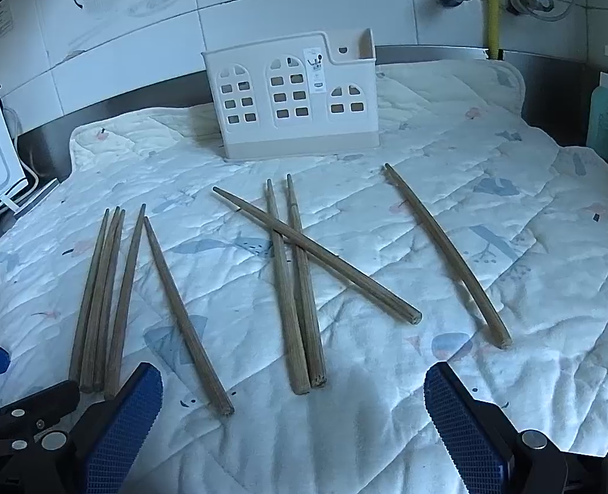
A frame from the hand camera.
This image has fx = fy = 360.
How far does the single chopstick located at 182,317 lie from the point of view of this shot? 7.9 inches
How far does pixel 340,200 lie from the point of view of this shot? 11.8 inches
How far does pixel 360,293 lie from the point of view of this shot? 7.9 inches
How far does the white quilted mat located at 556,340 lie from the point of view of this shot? 5.8 inches
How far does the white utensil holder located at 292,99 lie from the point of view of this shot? 14.8 inches
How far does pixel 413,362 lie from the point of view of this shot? 6.2 inches
